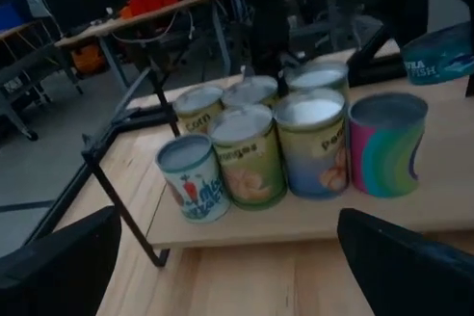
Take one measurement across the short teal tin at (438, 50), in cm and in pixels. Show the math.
Real size ~ 4.5 cm
Edges: (433, 32), (447, 80)
Size in pixels = sqrt((447 - 433)**2 + (80 - 32)**2) = 50 px
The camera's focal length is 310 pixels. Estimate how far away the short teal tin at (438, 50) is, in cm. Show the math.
Depth = focal length * real size / size in pixels = 310 * 4.5 / 50 = 27.9 cm
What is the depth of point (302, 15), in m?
2.87
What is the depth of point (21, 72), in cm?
371.2
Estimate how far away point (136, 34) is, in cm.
335.5
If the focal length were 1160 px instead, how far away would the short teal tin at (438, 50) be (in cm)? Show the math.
Depth = focal length * real size / size in pixels = 1160 * 4.5 / 50 = 104.4 cm
